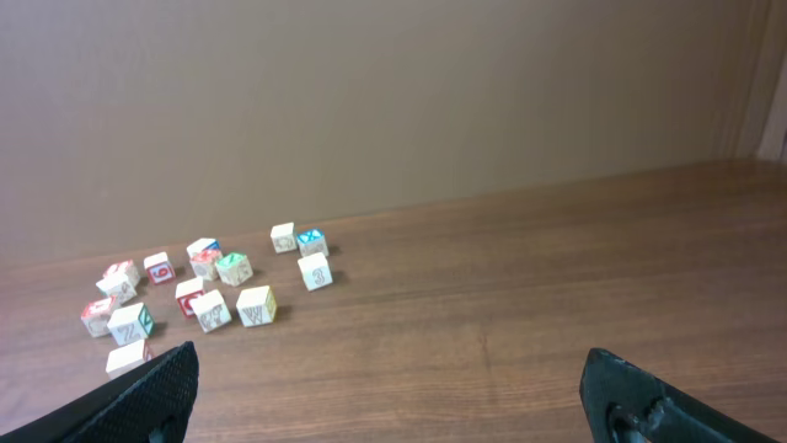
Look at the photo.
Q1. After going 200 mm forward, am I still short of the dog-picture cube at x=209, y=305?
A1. yes

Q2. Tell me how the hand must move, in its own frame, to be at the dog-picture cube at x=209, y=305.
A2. left by 192 mm, down by 185 mm, forward by 271 mm

